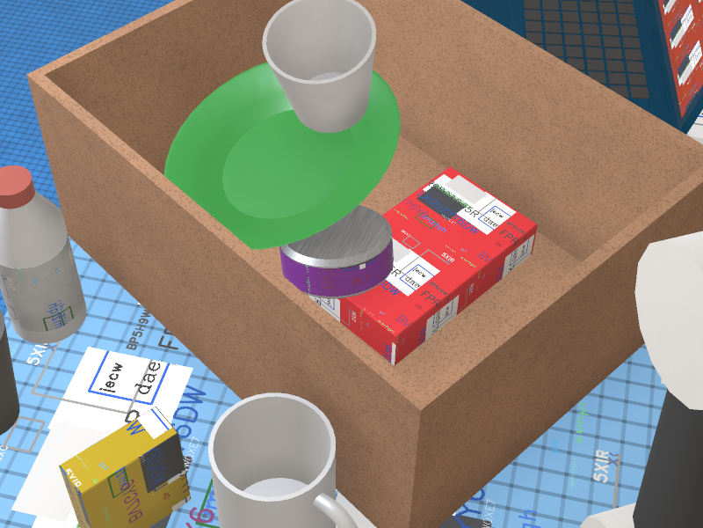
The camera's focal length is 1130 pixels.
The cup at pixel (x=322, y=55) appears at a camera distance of 87.5cm.
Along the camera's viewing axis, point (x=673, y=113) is 103.8cm out.
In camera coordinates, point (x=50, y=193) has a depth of 230.5cm.
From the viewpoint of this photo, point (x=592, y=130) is 83.6cm away.
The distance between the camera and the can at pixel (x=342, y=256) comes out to 81.0cm.
